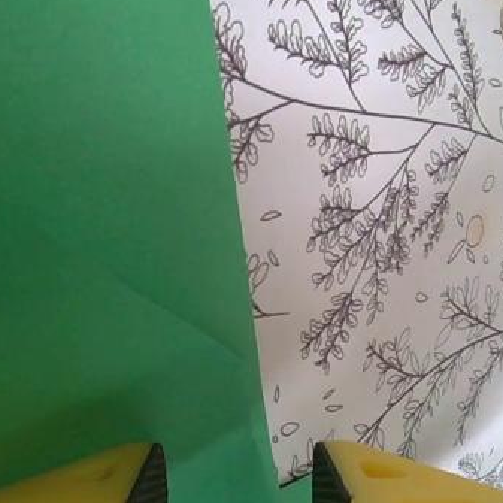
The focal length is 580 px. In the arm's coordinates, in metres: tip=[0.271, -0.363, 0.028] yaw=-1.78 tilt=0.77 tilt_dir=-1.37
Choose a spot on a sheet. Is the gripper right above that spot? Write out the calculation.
Sheet: at (460, 73)
Spot straight below the gripper: (200, 443)
Error right in the image ≈ 0.081 m
Error up in the image ≈ 0.067 m
Image right, in the arm's axes = (cos(yaw), sin(yaw)) = (cos(-1.78), sin(-1.78)) = (-0.208, -0.978)
Image up, in the arm's axes = (-sin(yaw), cos(yaw)) = (0.978, -0.208)
Move = error right × image right + error up × image up = 0.081 × (-0.208, -0.978) + 0.067 × (0.978, -0.208) = (0.049, -0.093) m
Goal = tip + move = (0.271, -0.363) + (0.049, -0.093) = (0.320, -0.456) m
Length of the move = √(0.049² + (-0.093)²) = 0.105 m
Lined up (within 0.02 m)? 0.105 ≥ 0.02, so no
